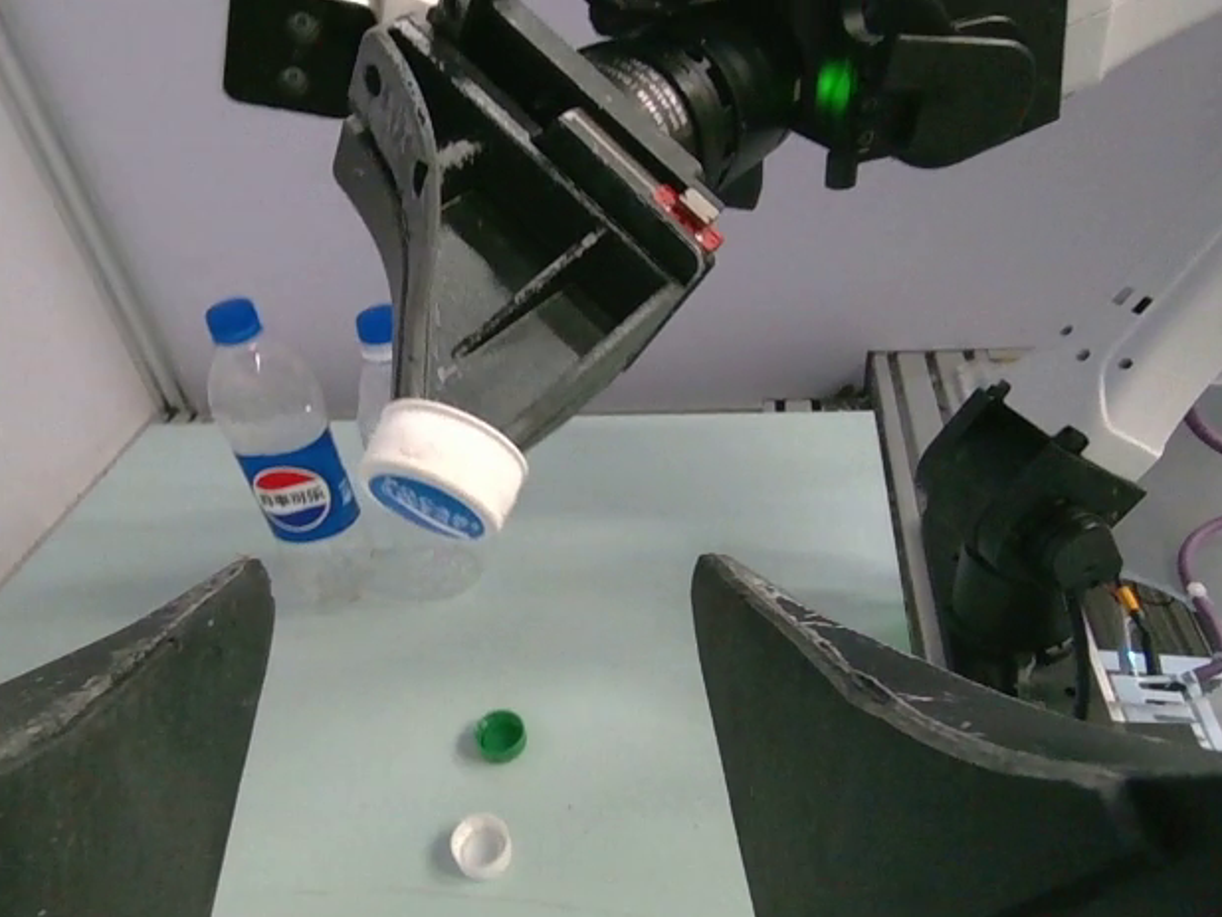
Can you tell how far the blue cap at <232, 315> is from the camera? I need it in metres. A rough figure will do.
The depth is 0.50 m.
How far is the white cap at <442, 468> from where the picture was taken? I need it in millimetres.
I'd say 155 mm.
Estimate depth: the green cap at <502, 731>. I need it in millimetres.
It's about 504 mm away.
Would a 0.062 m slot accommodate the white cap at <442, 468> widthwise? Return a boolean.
True
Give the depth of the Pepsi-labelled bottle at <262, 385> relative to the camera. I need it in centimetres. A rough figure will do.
The Pepsi-labelled bottle at <262, 385> sits about 52 cm away.
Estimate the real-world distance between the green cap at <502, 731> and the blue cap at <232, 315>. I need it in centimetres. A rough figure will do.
It's about 29 cm.
